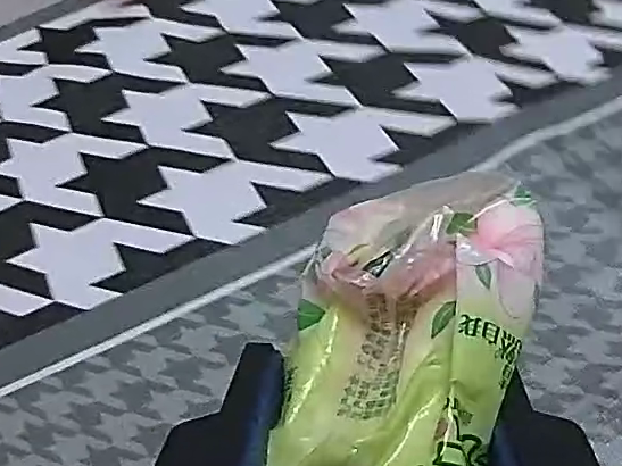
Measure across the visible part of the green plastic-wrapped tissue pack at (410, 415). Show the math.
Actual size ≈ 3.0 cm
Opposite edges: (287, 391), (491, 432)
Apparent size = √((491 - 287)² + (432 - 391)²) = 208 px
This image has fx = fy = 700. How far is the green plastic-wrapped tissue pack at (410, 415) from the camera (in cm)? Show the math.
Distance = focal length × actual size / apparent size = 700 × 3.0 / 208 = 10.1 cm
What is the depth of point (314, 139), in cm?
17.6
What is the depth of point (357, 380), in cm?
9.8
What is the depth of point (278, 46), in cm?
20.1
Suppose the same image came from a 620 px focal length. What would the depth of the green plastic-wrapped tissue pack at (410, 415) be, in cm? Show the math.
Distance = focal length × actual size / apparent size = 620 × 3.0 / 208 = 8.9 cm
